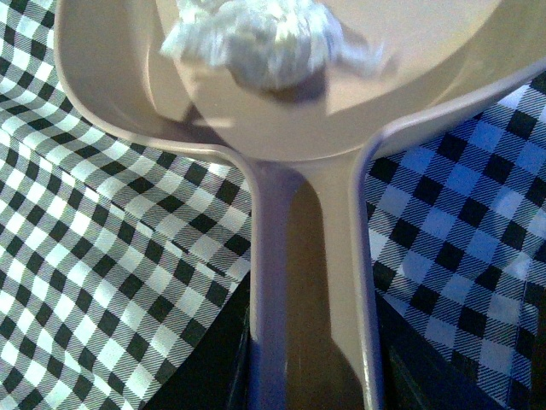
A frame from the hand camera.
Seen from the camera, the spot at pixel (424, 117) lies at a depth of 8 centimeters.
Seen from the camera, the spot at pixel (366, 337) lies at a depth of 7 centimeters.
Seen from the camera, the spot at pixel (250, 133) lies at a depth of 16 centimeters.
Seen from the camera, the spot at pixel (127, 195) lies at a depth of 17 centimeters.
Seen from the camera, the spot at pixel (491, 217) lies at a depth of 14 centimeters.
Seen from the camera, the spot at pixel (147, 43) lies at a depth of 18 centimeters.
